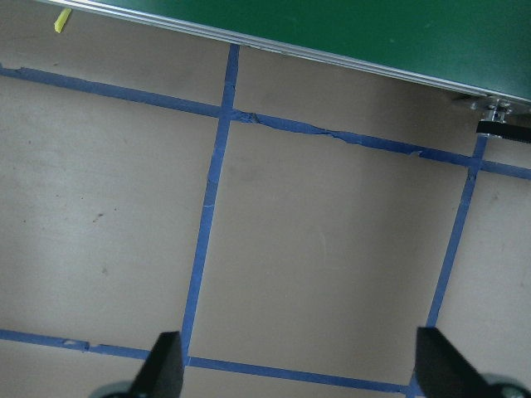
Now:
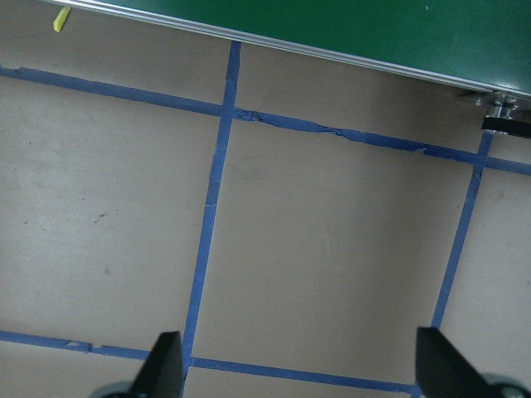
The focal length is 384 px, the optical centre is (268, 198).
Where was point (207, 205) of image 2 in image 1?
[205, 205]
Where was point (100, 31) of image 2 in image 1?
[101, 33]
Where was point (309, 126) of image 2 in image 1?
[307, 128]
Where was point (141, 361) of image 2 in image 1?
[140, 360]
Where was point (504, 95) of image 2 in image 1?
[498, 99]
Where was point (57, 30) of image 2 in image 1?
[58, 31]
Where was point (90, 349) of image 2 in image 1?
[88, 348]
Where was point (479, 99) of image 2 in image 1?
[474, 103]
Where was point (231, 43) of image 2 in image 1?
[230, 46]
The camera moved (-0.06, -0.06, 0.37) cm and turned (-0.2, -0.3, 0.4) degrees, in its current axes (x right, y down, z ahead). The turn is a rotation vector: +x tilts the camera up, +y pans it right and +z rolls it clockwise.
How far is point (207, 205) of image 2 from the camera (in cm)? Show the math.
In image 1: (205, 205)
Lens distortion: small
Corrected for the turn = (205, 205) rotated by (0.2, 0.3, -0.4) degrees = (207, 204)
Parallax in y = 204 - 205 = -1 px, too small to triangulate
Estimated depth ~ 35.5 cm
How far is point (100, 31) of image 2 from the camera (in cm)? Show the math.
In image 1: (101, 33)
Lens distortion: small
Corrected for the turn = (101, 33) rotated by (0.2, 0.3, -0.4) degrees = (102, 33)
Parallax in x = 102 - 100 = 2 px, too small to triangulate
Estimated depth ~ 32.4 cm
